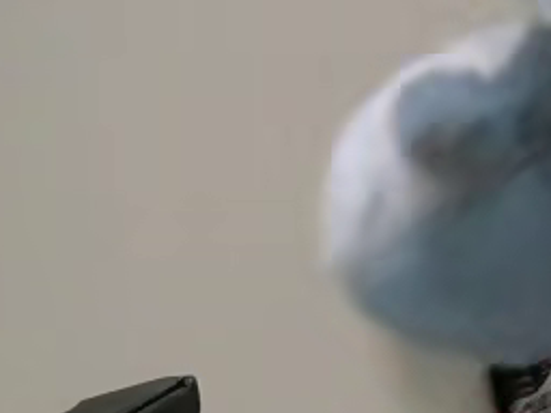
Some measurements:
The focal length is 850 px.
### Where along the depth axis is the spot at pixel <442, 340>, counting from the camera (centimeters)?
17.0 cm.

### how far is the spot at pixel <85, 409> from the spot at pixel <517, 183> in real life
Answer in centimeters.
9.0 cm.

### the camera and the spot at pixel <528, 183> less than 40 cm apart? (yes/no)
Yes.

